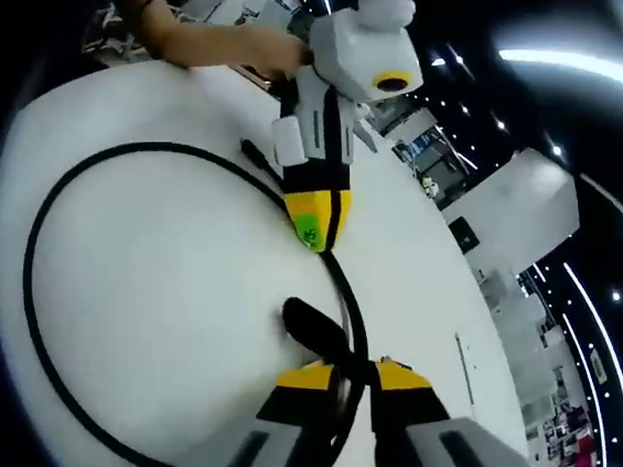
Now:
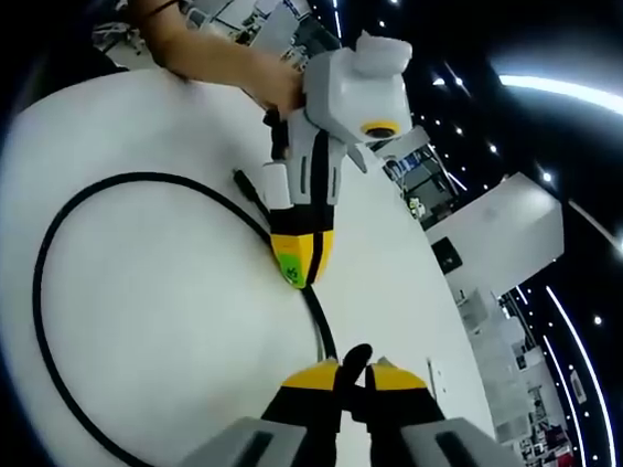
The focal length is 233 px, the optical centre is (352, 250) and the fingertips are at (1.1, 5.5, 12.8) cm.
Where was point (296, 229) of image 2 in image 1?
[311, 185]
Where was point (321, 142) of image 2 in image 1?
[331, 99]
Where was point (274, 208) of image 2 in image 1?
[287, 164]
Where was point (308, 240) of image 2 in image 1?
[325, 198]
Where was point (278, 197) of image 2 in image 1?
[291, 151]
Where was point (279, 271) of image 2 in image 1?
[296, 234]
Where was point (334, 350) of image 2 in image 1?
[361, 322]
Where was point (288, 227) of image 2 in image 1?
[303, 185]
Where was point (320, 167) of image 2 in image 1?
[332, 122]
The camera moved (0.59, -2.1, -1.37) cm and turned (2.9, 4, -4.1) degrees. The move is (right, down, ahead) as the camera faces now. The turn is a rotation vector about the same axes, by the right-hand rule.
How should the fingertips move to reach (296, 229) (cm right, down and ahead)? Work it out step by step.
In image 1: (311, 185)
Lens distortion: small
Corrected for the turn = (311, 185) rotated by (-2.9, -4, 4.1) degrees = (299, 193)
Disparity in y = 193 - 229 = -36 px
Pixels from centre = 193 - 250 = -57 px
Depth = (focal length · move down - pixels from centre · move ahead) / disparity = (233 · (-2.1) - (-57) · (-1.37)) / (-36) = (-489.3 - 78.09) / (-36) = -567.39 / (-36) = 15.8 cm
Right of the camera = (x - centre x) · depth / focal length = (296 - 352) · 15.8 / 233 = -3.8 cm
Down from the camera = (y - centre y) · depth / focal length = (229 - 250) · 15.8 / 233 = -1.4 cm
From the fingertips = (right, down, depth) - fingertips = (-3.8, -1.4, 15.8) - (1.1, 5.5, 12.8) = (-4.9, -6.9, 3.0) cm
Would the fingertips close on that exact spot? no
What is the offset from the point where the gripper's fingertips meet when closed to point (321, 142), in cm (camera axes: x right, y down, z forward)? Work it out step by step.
In image 1: (331, 99)
Lens distortion: too large to triangulate
Depth by eye ≈ 17.3 cm
Right of the camera ≈ -2.5 cm
Down from the camera ≈ -8.8 cm
From the fingertips = (right, down, depth) - fingertips = (-2.5, -8.8, 17.3) - (1.1, 5.5, 12.8) = (-3.6, -14.3, 4.5) cm
Would the fingertips close on that exact spot? no
